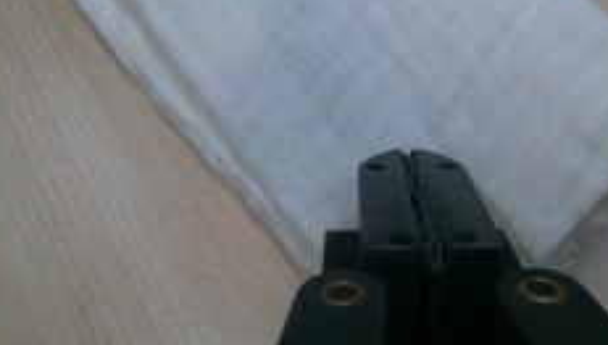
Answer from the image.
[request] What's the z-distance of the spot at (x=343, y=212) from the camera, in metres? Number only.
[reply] 0.097
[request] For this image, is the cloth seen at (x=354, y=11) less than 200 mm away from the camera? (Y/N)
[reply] Y
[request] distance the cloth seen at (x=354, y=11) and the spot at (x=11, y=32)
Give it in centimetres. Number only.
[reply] 9.7
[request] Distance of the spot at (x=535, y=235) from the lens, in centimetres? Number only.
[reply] 8.8
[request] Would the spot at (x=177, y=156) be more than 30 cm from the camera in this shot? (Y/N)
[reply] N
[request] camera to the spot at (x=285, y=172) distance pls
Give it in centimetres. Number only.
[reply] 10.3
